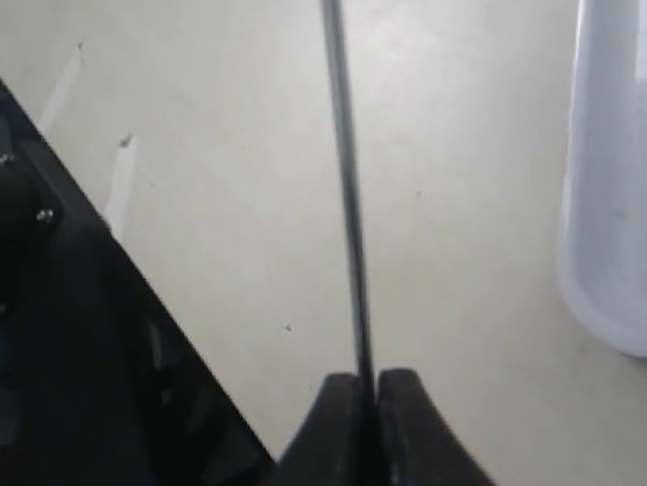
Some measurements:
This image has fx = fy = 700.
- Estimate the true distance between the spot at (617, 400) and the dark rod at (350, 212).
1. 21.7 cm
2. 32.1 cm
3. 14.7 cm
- 3
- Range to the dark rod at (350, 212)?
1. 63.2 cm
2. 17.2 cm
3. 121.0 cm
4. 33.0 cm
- 4
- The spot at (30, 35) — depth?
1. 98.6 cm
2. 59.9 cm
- 2
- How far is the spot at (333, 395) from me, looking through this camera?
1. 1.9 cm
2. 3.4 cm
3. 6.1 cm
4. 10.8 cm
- 4
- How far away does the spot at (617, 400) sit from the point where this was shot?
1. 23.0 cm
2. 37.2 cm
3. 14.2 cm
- 1
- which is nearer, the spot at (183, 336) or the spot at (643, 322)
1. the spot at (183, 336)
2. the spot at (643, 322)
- 2
